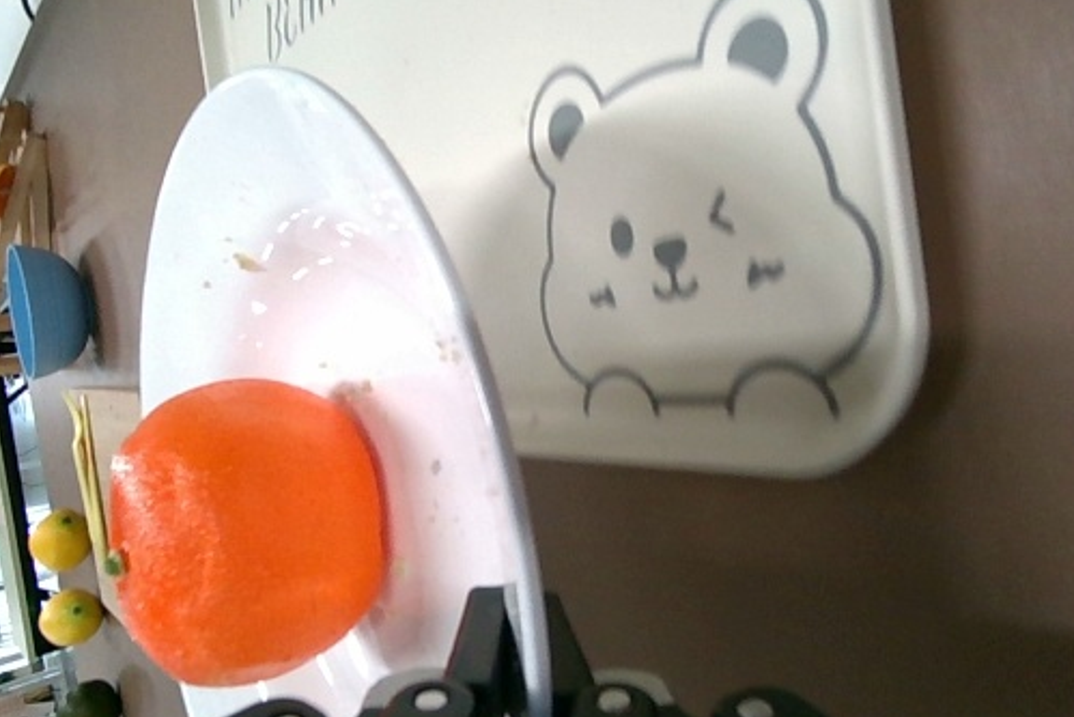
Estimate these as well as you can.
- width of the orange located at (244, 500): 6.1 cm
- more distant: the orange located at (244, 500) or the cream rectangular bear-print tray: The cream rectangular bear-print tray
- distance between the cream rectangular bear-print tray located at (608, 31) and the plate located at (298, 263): 10.6 cm
